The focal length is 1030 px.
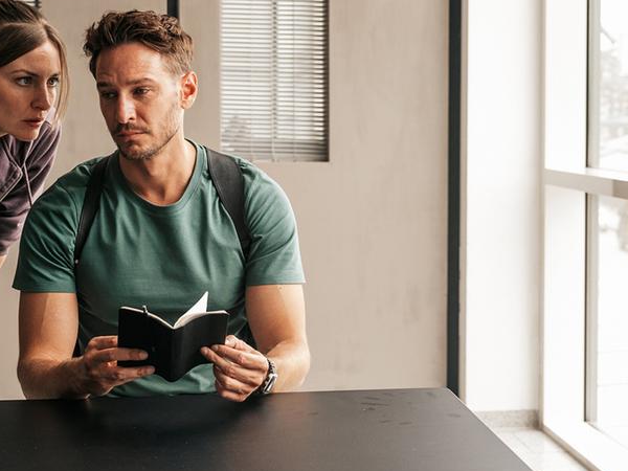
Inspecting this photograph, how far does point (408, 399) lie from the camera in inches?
66.0

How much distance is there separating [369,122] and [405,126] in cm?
14

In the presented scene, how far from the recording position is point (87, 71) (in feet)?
12.2

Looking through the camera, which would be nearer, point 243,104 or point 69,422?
point 69,422

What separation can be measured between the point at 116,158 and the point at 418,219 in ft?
7.09

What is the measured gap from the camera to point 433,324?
161 inches

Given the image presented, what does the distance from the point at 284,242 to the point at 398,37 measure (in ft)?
6.94

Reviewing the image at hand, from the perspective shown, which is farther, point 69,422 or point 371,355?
point 371,355

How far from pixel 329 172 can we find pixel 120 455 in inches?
105

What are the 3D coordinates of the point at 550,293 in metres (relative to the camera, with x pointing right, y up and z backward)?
(0.91, -0.22, -3.97)

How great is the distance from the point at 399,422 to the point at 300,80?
2606 millimetres

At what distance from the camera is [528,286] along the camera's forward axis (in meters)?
4.01

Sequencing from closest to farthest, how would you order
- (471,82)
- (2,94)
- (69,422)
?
1. (69,422)
2. (2,94)
3. (471,82)

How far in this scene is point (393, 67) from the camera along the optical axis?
396cm

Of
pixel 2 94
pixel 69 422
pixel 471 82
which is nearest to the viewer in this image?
pixel 69 422

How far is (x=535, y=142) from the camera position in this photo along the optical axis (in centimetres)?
396

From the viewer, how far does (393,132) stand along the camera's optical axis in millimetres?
3991

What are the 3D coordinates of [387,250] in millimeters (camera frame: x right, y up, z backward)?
(288, -59, -4030)

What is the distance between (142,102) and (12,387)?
2244mm

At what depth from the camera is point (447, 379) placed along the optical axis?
13.5 feet

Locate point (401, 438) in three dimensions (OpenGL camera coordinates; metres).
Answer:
(0.12, -0.29, -1.47)

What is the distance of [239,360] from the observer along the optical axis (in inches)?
63.7

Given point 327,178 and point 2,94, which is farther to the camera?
point 327,178
